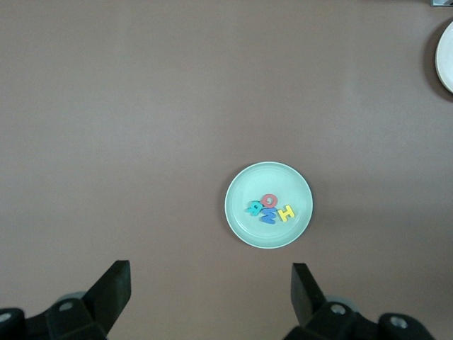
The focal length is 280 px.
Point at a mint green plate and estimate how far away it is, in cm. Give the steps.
Position in the image: (266, 177)
Endpoints: (225, 205), (312, 205)
Apparent size = 312 - 225 = 87 px
Real size: about 19.7 cm
Depth = focal length * real size / apparent size = 280 * 19.7 / 87 = 63.4 cm
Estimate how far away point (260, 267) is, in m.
0.657
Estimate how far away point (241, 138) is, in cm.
63.3
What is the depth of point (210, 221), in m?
0.648
